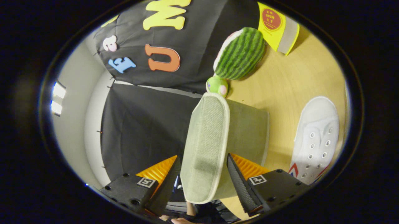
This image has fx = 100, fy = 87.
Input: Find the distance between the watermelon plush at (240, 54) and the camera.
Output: 24.7 centimetres
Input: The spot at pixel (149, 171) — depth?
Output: 8.1 centimetres
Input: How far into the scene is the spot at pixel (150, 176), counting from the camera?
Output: 7.1 centimetres
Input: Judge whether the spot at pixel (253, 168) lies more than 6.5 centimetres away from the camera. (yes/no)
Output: yes
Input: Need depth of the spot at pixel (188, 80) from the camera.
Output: 83.7 centimetres
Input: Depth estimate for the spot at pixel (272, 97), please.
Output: 21.9 centimetres
